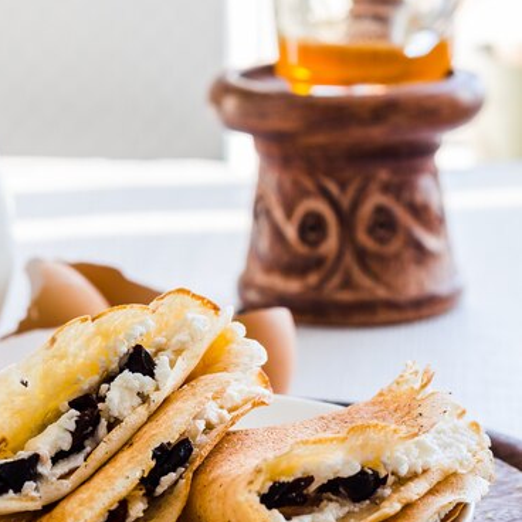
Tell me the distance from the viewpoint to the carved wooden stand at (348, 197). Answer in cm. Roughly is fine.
103
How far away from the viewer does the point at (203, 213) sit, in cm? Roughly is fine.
126
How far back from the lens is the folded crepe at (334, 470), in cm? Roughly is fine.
65
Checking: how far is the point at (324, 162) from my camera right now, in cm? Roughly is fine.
103
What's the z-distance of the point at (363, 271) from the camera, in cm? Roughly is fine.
104
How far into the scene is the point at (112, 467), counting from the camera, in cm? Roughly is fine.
65
